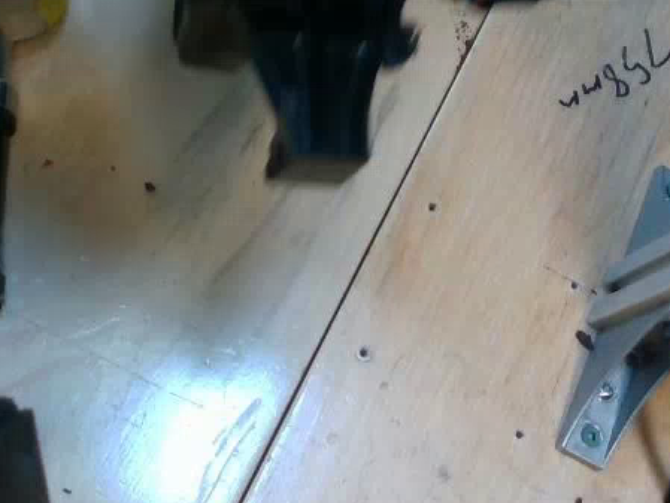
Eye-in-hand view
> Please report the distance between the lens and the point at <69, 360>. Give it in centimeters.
33.0 centimeters.
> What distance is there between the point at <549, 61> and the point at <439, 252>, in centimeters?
11.1 centimeters.
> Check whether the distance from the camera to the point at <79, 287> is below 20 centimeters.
No.
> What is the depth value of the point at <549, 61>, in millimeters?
416 millimeters.
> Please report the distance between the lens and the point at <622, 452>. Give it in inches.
14.4 inches.
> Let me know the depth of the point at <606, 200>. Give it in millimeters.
400 millimeters.
